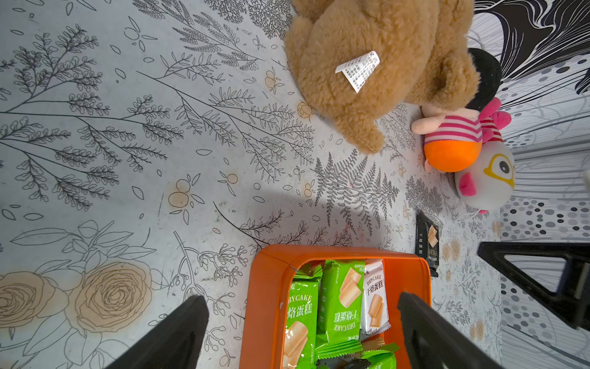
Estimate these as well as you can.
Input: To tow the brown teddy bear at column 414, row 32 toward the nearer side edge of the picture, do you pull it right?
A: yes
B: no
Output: A
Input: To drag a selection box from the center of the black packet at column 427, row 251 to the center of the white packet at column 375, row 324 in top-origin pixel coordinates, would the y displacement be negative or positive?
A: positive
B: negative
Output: A
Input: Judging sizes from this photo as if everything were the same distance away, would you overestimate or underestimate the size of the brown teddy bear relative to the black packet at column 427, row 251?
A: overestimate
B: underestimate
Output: A
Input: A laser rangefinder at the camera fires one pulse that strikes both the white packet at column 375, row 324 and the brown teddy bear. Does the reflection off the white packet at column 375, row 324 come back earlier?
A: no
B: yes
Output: A
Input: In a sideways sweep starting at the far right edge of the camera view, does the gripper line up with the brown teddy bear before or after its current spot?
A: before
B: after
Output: A
